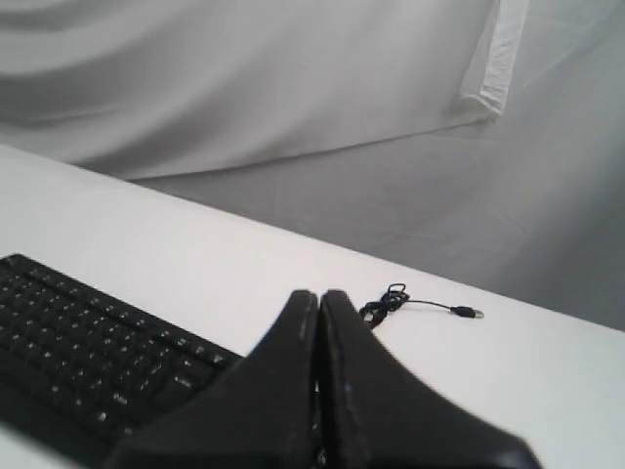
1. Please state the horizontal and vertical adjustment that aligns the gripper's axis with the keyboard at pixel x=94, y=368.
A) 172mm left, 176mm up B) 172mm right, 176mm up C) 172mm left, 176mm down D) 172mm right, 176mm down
C) 172mm left, 176mm down
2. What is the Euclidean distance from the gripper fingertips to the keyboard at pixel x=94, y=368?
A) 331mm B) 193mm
A) 331mm
